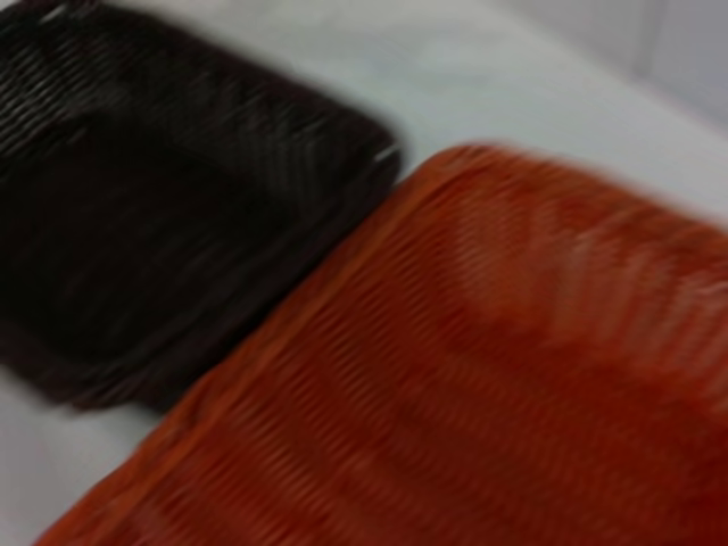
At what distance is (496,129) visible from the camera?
1.428 feet

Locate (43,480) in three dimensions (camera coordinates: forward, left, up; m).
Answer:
(0.318, 0.150, -0.094)

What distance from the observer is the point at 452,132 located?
17.04 inches

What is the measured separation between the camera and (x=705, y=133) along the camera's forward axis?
421 mm

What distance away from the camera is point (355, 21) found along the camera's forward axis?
0.52 metres

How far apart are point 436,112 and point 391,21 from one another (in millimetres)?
117

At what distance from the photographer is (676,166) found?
404 millimetres

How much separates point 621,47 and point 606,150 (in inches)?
3.24

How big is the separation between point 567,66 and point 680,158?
0.380 ft

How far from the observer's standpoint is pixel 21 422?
34.0cm

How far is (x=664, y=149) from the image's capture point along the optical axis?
415mm

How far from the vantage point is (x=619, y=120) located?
1.438 feet

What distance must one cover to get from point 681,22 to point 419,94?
0.16 m

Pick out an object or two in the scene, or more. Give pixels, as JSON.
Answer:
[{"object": "brown basket", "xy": [158, 193]}, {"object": "orange basket", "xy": [478, 375]}]

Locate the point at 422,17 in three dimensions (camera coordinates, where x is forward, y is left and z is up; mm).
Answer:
(523, -38, 194)
